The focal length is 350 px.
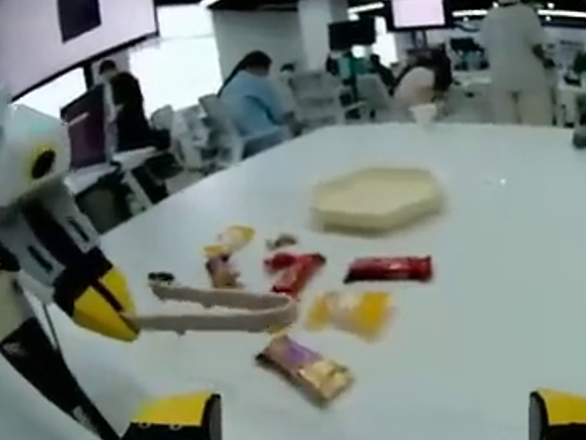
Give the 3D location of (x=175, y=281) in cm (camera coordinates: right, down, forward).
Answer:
(-16.2, 8.0, 46.1)

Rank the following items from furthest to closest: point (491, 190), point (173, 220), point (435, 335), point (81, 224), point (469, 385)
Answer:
point (173, 220) → point (491, 190) → point (435, 335) → point (81, 224) → point (469, 385)

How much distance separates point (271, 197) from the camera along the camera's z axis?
696 mm

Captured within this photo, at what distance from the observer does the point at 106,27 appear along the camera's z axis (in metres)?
0.747

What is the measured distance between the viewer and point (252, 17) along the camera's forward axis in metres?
5.612

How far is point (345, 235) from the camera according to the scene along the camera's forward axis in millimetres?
477

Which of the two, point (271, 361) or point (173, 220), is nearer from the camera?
point (271, 361)

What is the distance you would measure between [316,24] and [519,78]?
4.591 metres

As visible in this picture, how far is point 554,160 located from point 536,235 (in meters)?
0.368

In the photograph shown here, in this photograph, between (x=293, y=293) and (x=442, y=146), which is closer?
(x=293, y=293)

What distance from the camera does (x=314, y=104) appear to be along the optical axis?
109.06 inches

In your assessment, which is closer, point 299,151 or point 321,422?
point 321,422

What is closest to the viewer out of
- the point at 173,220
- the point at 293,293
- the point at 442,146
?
the point at 293,293

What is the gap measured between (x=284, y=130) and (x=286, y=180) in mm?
1628

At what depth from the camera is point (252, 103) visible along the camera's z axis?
2220 millimetres

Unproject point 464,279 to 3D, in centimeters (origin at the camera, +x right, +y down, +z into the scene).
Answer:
(17.2, 6.1, 32.6)

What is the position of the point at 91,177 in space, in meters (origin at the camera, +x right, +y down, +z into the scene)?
(-0.568, -0.118, 0.870)

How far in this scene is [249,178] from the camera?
866mm

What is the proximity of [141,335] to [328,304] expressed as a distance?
0.217 meters

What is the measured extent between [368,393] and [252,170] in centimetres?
77.3

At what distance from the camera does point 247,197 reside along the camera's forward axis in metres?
0.727

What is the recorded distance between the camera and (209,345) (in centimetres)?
32.8

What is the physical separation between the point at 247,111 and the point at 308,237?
74.23 inches
